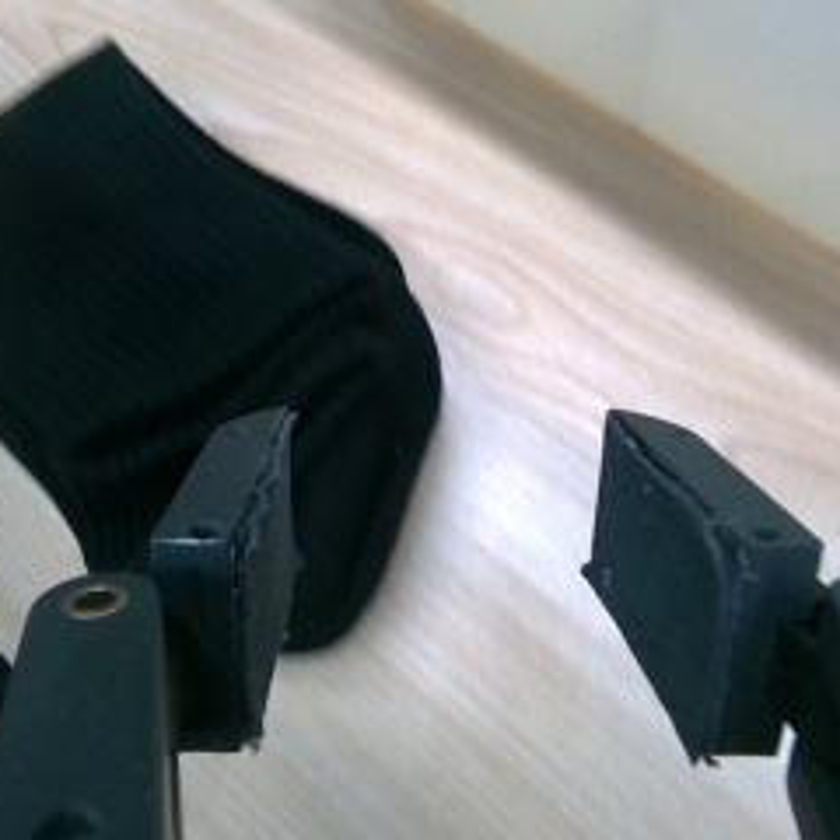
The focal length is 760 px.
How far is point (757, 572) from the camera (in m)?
0.07
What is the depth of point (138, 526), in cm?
16.9
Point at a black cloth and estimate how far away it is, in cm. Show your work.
Position in the image: (127, 288)
Edge pixels: (28, 471), (298, 196)
Span in pixels = √((298 - 28)² + (471 - 196)²) = 385 px
Actual span ≈ 9.4 cm
Depth = focal length × actual span / span in pixels = 760 × 9.4 / 385 = 18.6 cm
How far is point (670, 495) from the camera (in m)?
0.07
